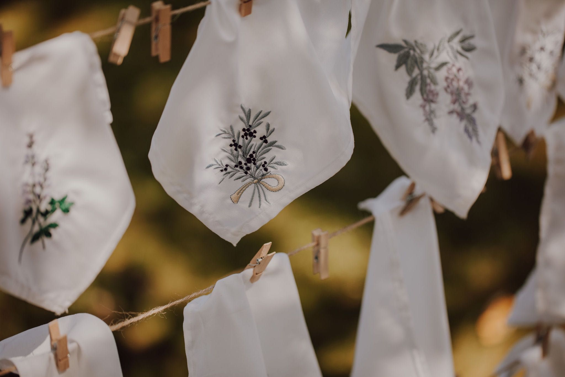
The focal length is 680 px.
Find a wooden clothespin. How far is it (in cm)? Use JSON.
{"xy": [124, 34], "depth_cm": 48.3}
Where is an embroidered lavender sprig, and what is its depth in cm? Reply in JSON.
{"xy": [38, 200], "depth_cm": 49.6}
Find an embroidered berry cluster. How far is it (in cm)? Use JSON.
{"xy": [249, 151], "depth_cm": 54.2}
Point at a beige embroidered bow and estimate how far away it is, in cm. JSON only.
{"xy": [261, 182], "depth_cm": 54.5}
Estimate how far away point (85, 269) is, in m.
0.509
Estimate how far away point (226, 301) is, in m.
0.563
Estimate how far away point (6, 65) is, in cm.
46.6
